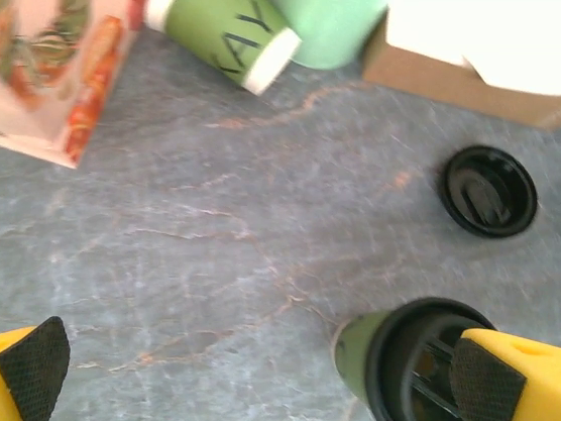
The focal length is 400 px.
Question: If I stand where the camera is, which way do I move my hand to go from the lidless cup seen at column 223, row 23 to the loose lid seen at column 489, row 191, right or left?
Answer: right

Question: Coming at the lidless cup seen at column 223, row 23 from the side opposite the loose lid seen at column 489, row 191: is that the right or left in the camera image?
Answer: left

